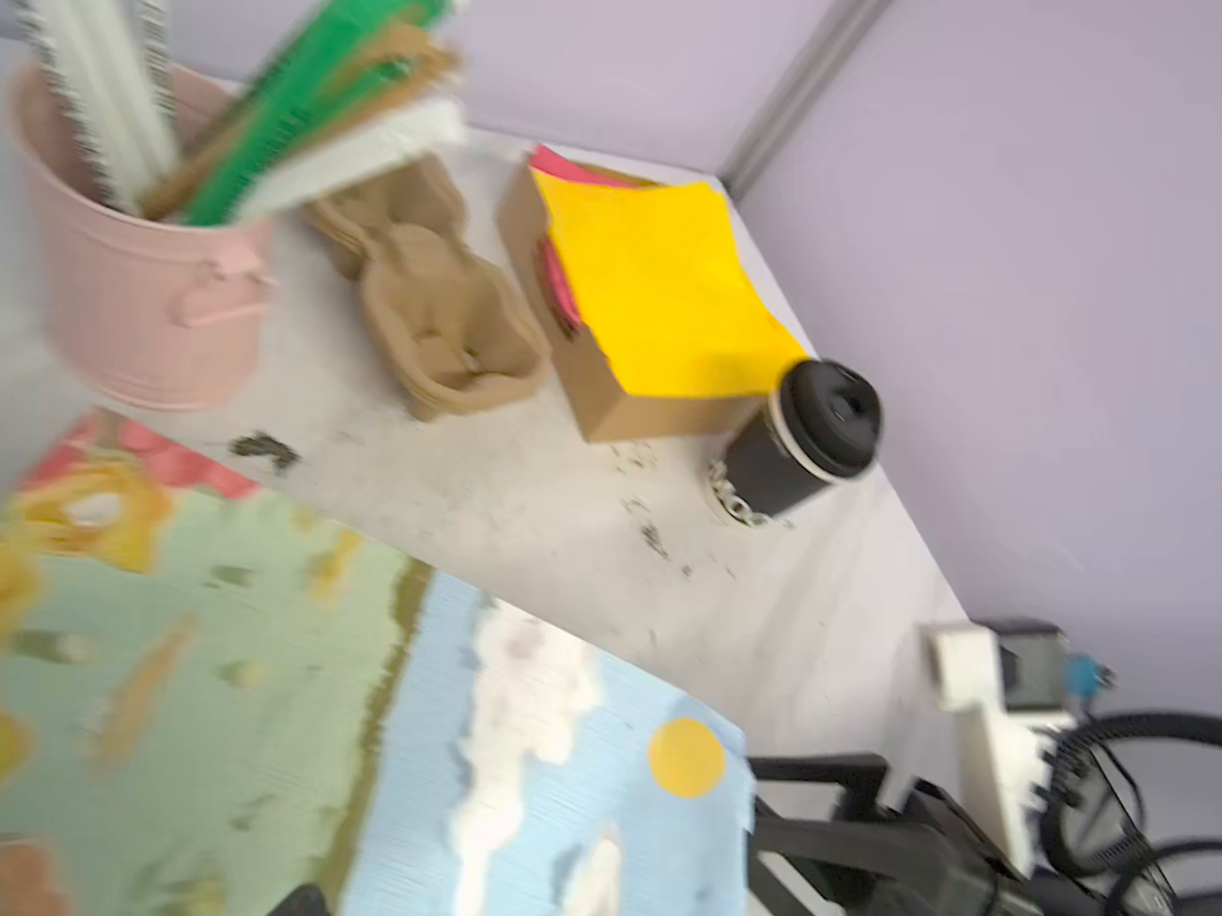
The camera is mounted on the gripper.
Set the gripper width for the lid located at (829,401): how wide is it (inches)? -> The span of the lid located at (829,401) from edge to edge is 3.1 in.
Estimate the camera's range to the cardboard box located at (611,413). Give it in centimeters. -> The cardboard box located at (611,413) is at a depth of 45.8 cm.
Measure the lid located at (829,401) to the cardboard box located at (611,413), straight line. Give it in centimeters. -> In the real scene, the lid located at (829,401) and the cardboard box located at (611,413) are separated by 15.0 cm, point to point.
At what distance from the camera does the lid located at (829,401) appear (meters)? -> The distance between the lens and the lid located at (829,401) is 0.445 m.
